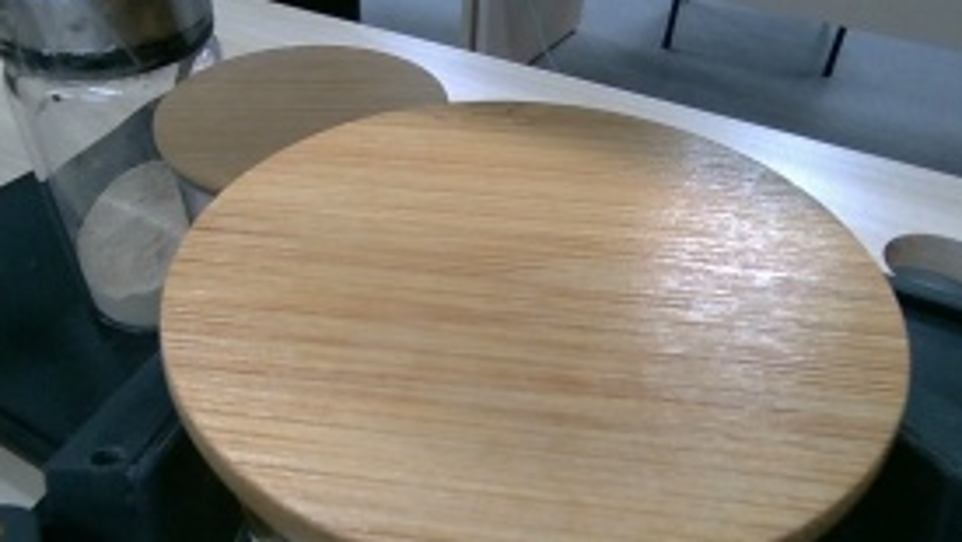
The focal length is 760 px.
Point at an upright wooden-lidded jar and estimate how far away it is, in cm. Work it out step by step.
Pixel: (536, 424)
Edges: (183, 419), (900, 419)
Apparent size = 900 − 183 = 717 px
Real size ≈ 5.3 cm
Depth = focal length × real size ÷ apparent size = 760 × 5.3 ÷ 717 = 5.6 cm
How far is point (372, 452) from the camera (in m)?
0.05
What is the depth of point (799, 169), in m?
0.35
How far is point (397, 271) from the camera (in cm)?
6.5
